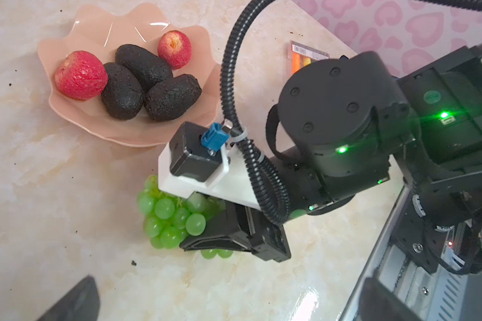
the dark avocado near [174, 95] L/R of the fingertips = left
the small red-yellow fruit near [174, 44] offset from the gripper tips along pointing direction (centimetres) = 37.2
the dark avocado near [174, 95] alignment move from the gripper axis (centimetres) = 6.8 to the left, then 4.4 down
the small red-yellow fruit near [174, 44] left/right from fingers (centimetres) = 7.4 to the left
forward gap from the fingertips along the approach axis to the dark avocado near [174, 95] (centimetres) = 30.7
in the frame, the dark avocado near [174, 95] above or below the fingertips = above
